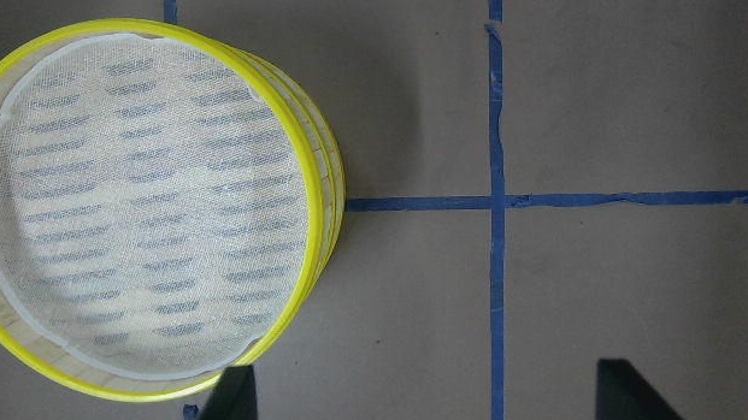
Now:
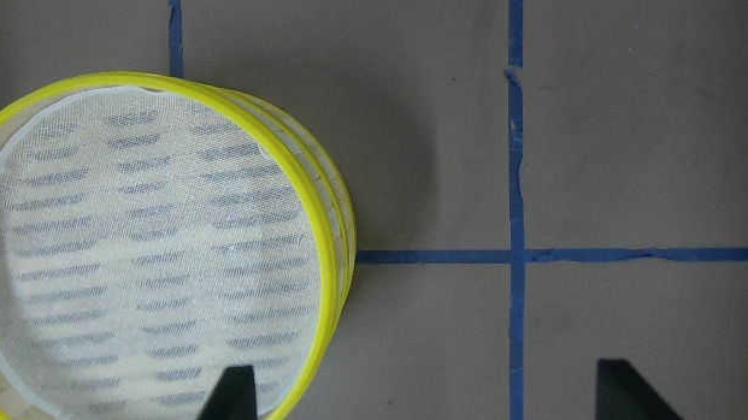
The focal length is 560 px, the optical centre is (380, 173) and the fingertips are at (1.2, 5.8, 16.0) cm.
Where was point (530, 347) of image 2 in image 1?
[510, 287]
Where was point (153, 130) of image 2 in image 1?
[150, 77]
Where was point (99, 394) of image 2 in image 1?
[103, 326]
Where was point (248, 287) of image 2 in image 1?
[242, 224]
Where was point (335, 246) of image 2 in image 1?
[322, 184]
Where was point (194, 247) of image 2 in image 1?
[190, 188]
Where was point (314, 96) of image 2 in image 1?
[303, 51]
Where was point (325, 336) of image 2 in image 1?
[312, 268]
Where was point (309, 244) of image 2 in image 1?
[297, 183]
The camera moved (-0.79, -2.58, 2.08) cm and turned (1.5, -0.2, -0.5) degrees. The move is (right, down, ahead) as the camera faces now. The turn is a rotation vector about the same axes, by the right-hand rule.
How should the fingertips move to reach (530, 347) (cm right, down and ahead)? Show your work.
Same point in image 1: (510, 287)
Lens distortion: small
Without the rotation = (510, 287) rotated by (-1.5, 0.2, 0.5) degrees = (512, 304)
Parallax in y = 304 - 347 = -43 px
Pixels from centre = 304 - 173 = 131 px
Depth = (focal length × move down - pixels from centre × move ahead) / parallax = (560 × (-2.58) - 131 × 2.08) / (-43) = (-1444.8 - 272.48) / (-43) = -1717.28 / (-43) = 39.9 cm
Right of the camera = (x - centre x) × depth / focal length = (530 - 380) × 39.9 / 560 = 10.7 cm
Down from the camera = (y - centre y) × depth / focal length = (347 - 173) × 39.9 / 560 = 12.4 cm
From the fingertips = (right, down, depth) - fingertips = (10.7, 12.4, 39.9) - (1.2, 5.8, 16.0) = (9.5, 6.6, 23.9) cm
Would the fingertips close on that exact spot? no
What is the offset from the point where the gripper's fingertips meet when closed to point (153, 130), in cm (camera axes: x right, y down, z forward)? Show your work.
Same point in image 1: (150, 77)
Lens distortion: small
Without the rotation = (150, 77) rotated by (-1.5, 0.2, 0.5) degrees = (154, 90)
Parallax in y = 90 - 130 = -40 px
Pixels from centre = 90 - 173 = -83 px
Depth = (focal length × move down - pixels from centre × move ahead) / parallax = (560 × (-2.58) - (-83) × 2.08) / (-40) = (-1444.8 - (-172.64)) / (-40) = -1272.16 / (-40) = 31.8 cm
Right of the camera = (x - centre x) × depth / focal length = (153 - 380) × 31.8 / 560 = -12.9 cm
Down from the camera = (y - centre y) × depth / focal length = (130 - 173) × 31.8 / 560 = -2.4 cm
From the fingertips = (right, down, depth) - fingertips = (-12.9, -2.4, 31.8) - (1.2, 5.8, 16.0) = (-14.1, -8.2, 15.8) cm
Would the fingertips close on that exact spot? no
